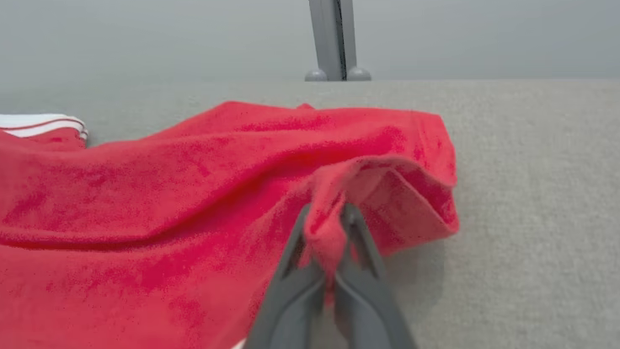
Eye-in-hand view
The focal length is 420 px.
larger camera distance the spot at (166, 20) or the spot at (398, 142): The spot at (166, 20).
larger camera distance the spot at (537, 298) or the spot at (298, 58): The spot at (298, 58).
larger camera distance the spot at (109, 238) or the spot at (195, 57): The spot at (195, 57).
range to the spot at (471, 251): 0.19 metres.
